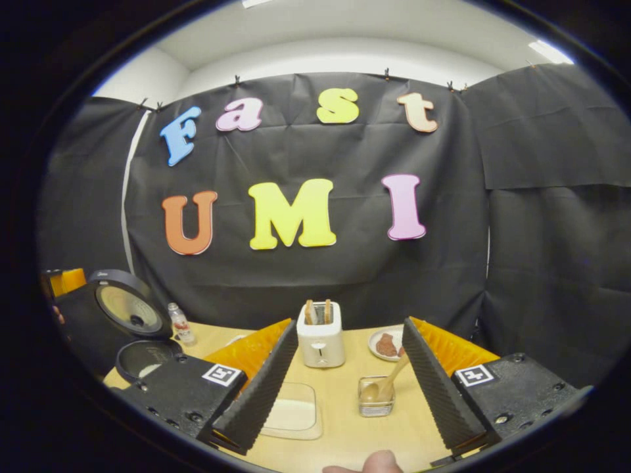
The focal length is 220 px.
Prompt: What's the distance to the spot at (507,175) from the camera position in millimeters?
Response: 646

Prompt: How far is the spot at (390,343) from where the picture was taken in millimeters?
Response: 585

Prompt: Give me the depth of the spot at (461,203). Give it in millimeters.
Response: 813

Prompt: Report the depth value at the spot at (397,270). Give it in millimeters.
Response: 834

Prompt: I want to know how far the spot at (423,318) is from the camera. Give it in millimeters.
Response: 825

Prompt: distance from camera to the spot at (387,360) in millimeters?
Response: 502

